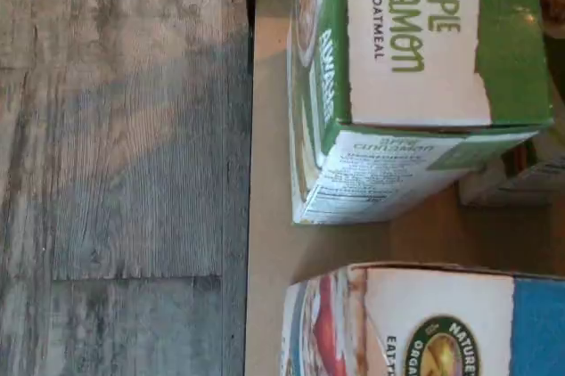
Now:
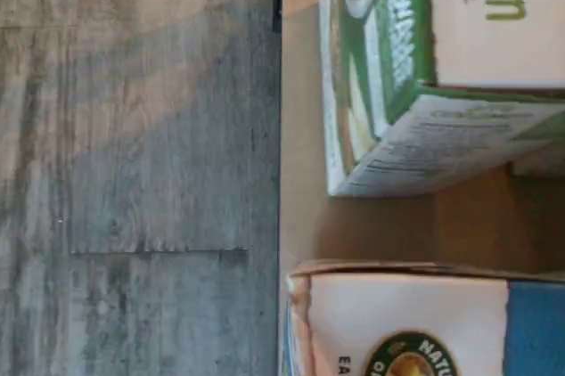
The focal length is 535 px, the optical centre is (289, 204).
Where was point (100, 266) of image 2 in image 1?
[79, 293]
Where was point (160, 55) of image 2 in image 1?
[143, 95]
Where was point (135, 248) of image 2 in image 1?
[113, 274]
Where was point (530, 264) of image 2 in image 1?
hidden
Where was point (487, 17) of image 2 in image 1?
[392, 70]
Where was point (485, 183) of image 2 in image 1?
[436, 214]
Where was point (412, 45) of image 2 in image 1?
[333, 92]
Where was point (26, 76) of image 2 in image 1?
[16, 113]
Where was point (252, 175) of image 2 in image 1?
[227, 206]
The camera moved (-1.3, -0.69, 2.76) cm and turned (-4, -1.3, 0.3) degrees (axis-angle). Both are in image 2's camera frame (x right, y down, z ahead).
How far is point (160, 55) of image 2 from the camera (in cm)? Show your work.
In image 1: (143, 95)
Lens distortion: small
Corrected for the turn = (143, 95) rotated by (4, 1.3, -0.3) degrees = (153, 57)
Disparity in x = 153 - 160 = -7 px, too small to triangulate
Depth by eye: about 42.0 cm
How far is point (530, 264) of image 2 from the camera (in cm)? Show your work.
In image 1: hidden, so can't triangulate
Depth by eye: about 32.3 cm
